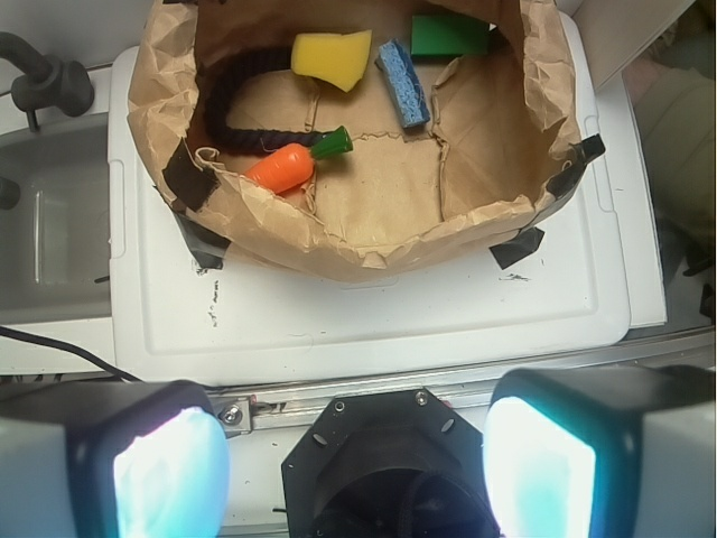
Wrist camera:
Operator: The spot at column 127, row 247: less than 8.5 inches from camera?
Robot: No.
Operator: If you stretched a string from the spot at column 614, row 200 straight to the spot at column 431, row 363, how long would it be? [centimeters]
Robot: 20.3
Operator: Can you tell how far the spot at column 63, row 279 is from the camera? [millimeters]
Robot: 304
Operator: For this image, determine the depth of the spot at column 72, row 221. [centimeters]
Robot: 30.9
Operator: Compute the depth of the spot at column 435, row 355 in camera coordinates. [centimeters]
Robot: 28.2
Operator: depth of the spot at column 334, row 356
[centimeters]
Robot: 28.4
